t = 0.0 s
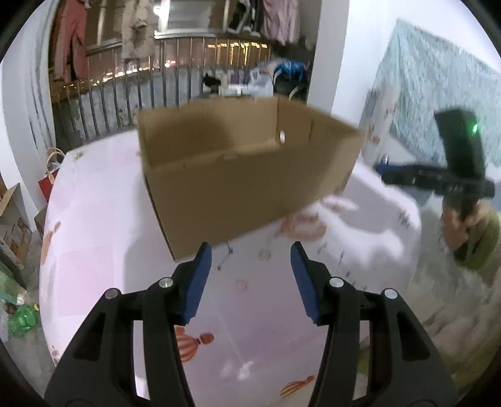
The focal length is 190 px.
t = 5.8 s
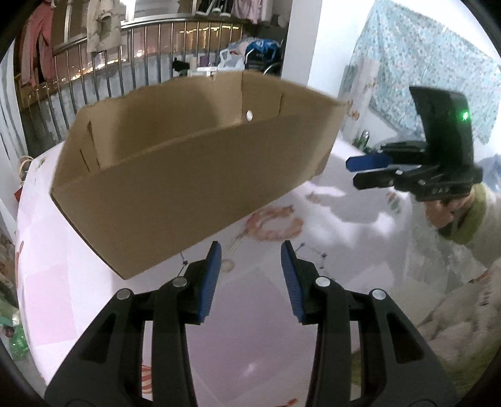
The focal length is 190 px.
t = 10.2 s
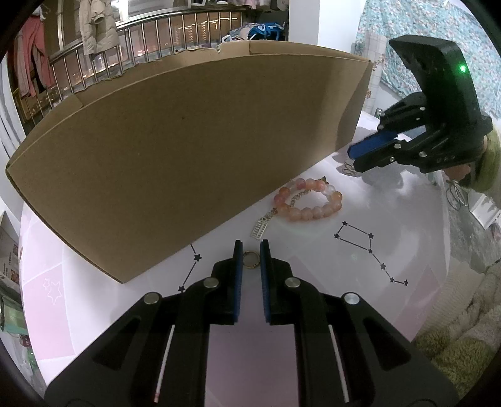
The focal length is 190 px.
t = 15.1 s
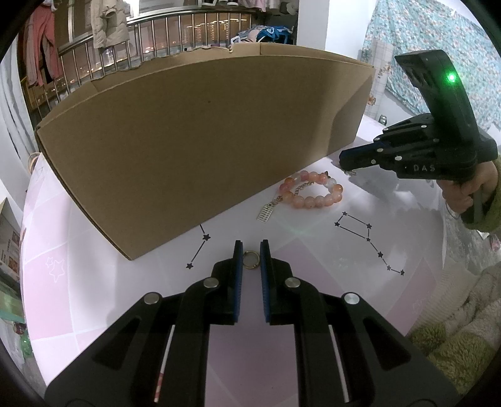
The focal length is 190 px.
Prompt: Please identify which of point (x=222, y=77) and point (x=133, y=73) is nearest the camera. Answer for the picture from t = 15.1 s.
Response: point (x=222, y=77)

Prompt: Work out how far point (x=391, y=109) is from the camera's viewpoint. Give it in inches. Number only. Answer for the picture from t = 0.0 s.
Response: 43.4

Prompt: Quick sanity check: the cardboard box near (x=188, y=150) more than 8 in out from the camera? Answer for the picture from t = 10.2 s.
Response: no

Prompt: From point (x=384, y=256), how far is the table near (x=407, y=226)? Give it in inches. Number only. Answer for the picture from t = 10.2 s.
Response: 2.0

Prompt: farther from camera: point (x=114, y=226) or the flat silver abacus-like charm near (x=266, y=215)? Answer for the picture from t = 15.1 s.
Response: flat silver abacus-like charm near (x=266, y=215)

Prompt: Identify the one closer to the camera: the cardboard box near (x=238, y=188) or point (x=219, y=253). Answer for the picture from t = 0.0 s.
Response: cardboard box near (x=238, y=188)

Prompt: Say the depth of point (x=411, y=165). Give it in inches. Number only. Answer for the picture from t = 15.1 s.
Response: 4.5

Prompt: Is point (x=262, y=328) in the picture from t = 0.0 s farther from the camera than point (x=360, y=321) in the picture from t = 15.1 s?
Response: yes

